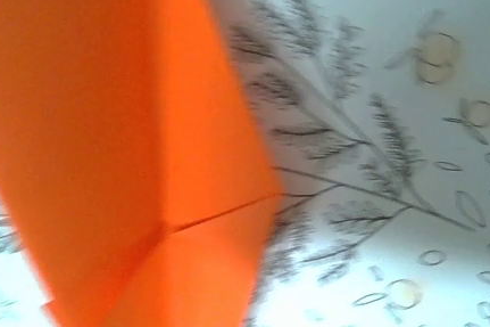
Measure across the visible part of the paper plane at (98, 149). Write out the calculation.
Real span ≈ 7.3 cm
Edges: (2, 198), (236, 79)
Span in the image = √((236 - 2)² + (198 - 79)²) = 263 px
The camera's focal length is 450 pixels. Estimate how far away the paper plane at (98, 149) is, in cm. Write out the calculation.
Distance = focal length · real span / span in the image = 450 · 7.3 / 263 = 12.5 cm
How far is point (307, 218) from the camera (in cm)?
13.6
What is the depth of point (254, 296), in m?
0.14
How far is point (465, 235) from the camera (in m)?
0.12
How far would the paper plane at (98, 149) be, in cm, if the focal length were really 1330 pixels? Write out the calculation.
Distance = focal length · real span / span in the image = 1330 · 7.3 / 263 = 36.9 cm
